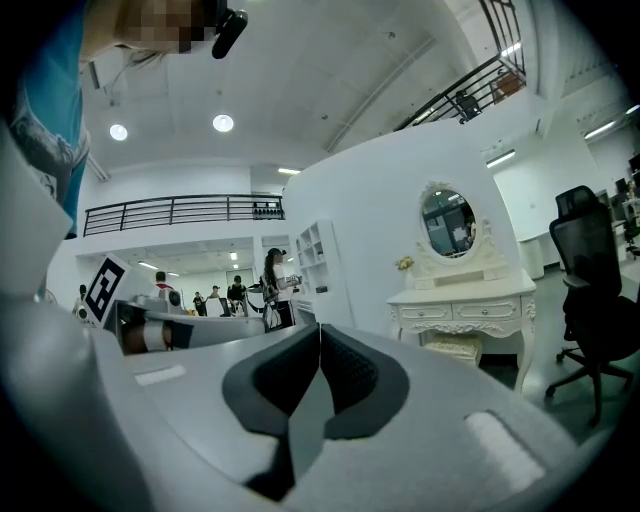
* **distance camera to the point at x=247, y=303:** 8.7 feet
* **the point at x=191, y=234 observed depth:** 9.6 feet
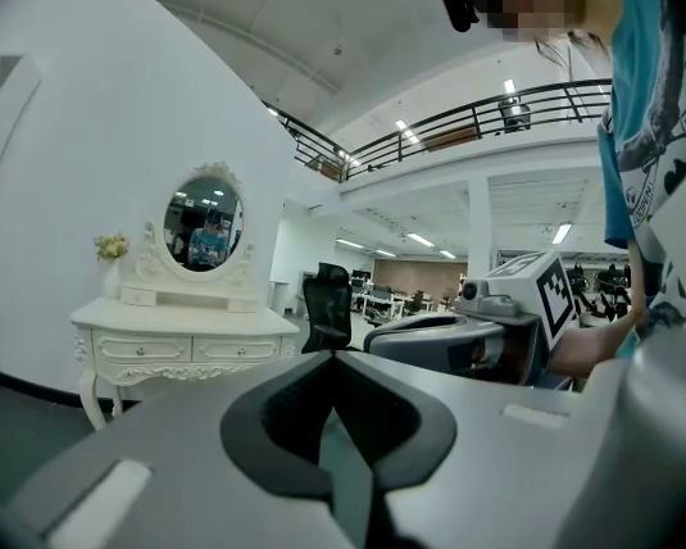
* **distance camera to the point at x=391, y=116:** 13.9 feet
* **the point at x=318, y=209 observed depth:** 13.9 feet
